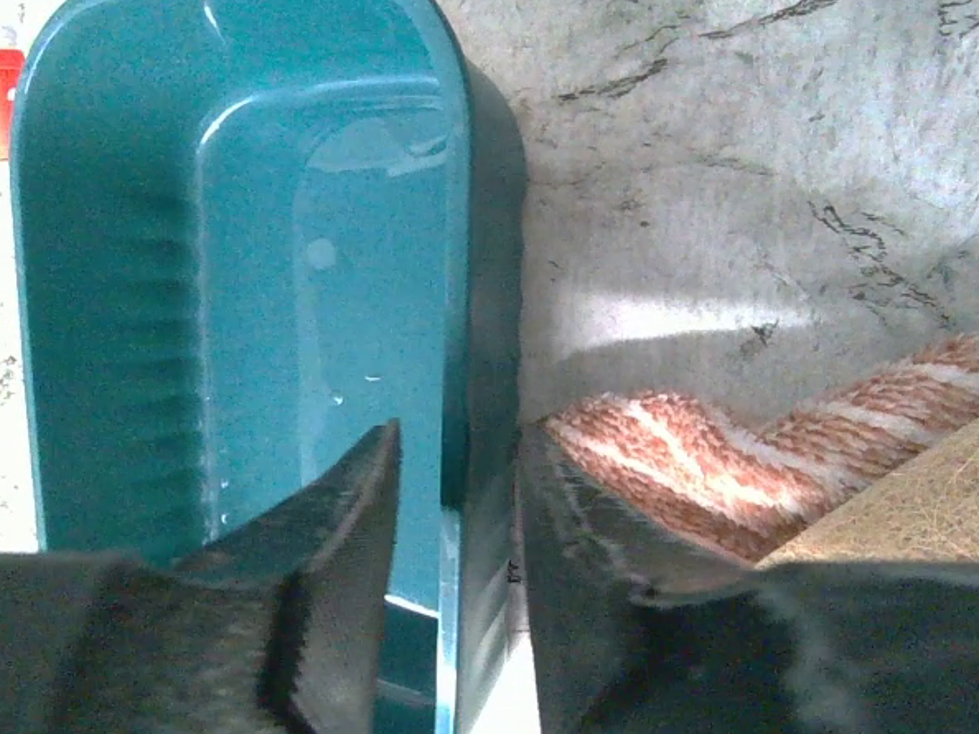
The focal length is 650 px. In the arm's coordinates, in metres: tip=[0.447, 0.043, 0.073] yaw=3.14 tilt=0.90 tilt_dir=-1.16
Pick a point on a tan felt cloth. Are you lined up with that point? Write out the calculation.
Tan felt cloth: at (927, 512)
Where the gripper would land if lowered vertically: (480, 428)
Offset right in the image ≈ 0.095 m
Offset up in the image ≈ -0.009 m
Image right, in the arm's axes = (cos(yaw), sin(yaw)) = (cos(3.14), sin(3.14)) = (-1.000, 0.002)
Image up, in the arm's axes = (-sin(yaw), cos(yaw)) = (-0.002, -1.000)
Move = offset right * image right + offset up * image up = 0.095 * (-1.000, 0.002) + (-0.009) * (-0.002, -1.000) = (-0.095, 0.009) m
Target = tip + move = (0.447, 0.043) + (-0.095, 0.009) = (0.352, 0.052) m
Distance to move = sqrt((-0.095)^2 + 0.009^2) = 0.095 m
Lined up (within 0.02 m)? 0.095 >= 0.02, so no
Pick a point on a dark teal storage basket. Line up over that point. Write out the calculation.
Dark teal storage basket: at (271, 169)
Where the gripper would land if lowered vertically: (480, 428)
Offset right in the image ≈ -0.098 m
Offset up in the image ≈ 0.081 m
Image right, in the arm's axes = (cos(yaw), sin(yaw)) = (cos(3.14), sin(3.14)) = (-1.000, 0.002)
Image up, in the arm's axes = (-sin(yaw), cos(yaw)) = (-0.002, -1.000)
Move = offset right * image right + offset up * image up = -0.098 * (-1.000, 0.002) + 0.081 * (-0.002, -1.000) = (0.098, -0.081) m
Target = tip + move = (0.447, 0.043) + (0.098, -0.081) = (0.545, -0.038) m
Distance to move = sqrt(0.098^2 + (-0.081)^2) = 0.127 m
Lined up already (within 0.02 m)? 0.127 >= 0.02, so no
